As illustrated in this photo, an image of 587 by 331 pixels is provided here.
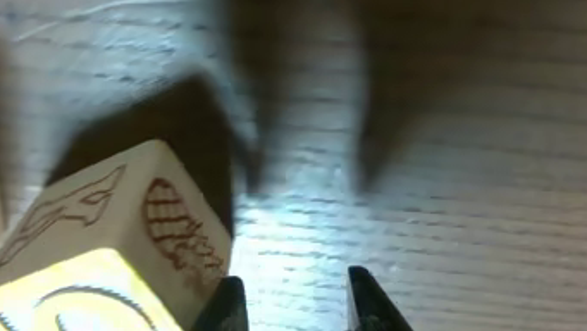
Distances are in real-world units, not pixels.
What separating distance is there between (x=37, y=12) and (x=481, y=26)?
0.243 feet

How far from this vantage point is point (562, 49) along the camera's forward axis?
0.09 meters

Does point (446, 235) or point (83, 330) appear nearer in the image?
point (83, 330)

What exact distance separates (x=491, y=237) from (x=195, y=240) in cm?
5.8

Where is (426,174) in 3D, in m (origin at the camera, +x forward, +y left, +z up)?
(0.106, -0.025, -0.002)

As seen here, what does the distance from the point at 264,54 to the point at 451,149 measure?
0.04 meters

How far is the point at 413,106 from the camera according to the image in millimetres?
99

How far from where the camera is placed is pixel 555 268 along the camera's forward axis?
0.385 feet

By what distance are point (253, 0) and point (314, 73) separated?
0.02 metres

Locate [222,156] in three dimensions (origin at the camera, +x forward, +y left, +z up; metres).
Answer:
(0.105, 0.013, 0.002)

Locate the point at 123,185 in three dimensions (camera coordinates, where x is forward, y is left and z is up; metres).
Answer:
(0.093, 0.028, -0.003)

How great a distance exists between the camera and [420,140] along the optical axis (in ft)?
0.34

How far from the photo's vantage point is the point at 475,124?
0.330 ft

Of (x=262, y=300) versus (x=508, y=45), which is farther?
(x=262, y=300)

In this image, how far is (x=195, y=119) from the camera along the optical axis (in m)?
0.10

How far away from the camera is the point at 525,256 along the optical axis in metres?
0.12

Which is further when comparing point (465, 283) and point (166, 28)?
point (465, 283)

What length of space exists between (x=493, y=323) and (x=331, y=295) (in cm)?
3.6

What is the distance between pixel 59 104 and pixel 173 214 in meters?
0.03

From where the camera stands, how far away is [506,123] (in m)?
0.10

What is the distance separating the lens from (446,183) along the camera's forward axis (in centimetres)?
10.7
